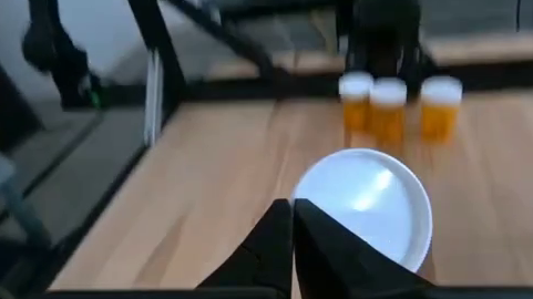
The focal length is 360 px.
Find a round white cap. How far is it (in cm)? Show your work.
Location: (357, 80)
Endpoints: (338, 84), (372, 84)
Size in pixels = 372 − 338 = 34 px
Actual size ≈ 4.5 cm
Distance = focal length × actual size ÷ size in pixels = 360 × 4.5 ÷ 34 = 47.6 cm
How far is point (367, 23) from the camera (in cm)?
48.9
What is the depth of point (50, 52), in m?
0.640
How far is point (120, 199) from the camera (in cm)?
49.2
